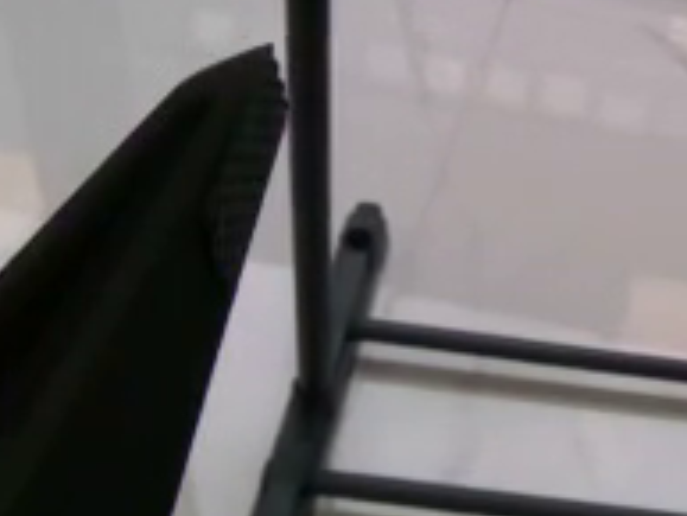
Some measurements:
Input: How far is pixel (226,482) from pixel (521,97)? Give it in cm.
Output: 45.9 cm
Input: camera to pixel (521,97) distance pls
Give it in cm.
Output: 108.9 cm
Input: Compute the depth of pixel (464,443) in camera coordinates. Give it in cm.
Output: 85.2 cm
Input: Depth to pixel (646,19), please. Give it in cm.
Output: 117.2 cm
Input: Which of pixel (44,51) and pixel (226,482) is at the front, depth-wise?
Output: pixel (226,482)
